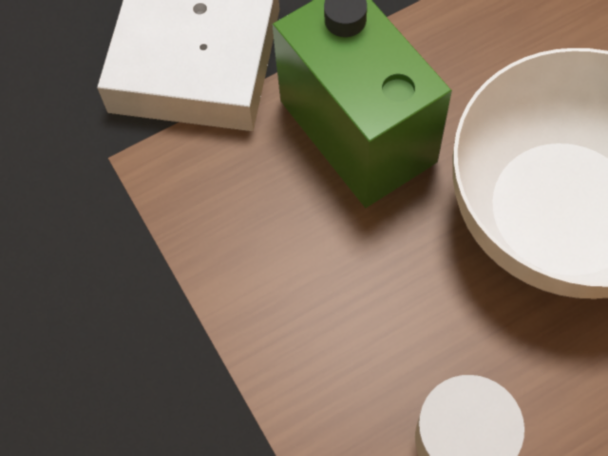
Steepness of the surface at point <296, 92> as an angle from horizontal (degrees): 90 deg
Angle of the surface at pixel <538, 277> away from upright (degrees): 3 deg
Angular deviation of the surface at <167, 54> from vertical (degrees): 90 deg
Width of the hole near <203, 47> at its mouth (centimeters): 0.4 centimetres
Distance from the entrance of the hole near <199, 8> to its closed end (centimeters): 0.7 centimetres
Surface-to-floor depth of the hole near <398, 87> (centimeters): 0.5 centimetres
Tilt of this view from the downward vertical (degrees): 25 deg
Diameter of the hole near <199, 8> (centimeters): 0.8 centimetres
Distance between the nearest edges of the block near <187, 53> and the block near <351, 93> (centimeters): 1.0 centimetres
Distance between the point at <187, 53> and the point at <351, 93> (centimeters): 10.4 centimetres
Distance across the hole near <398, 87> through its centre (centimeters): 1.5 centimetres
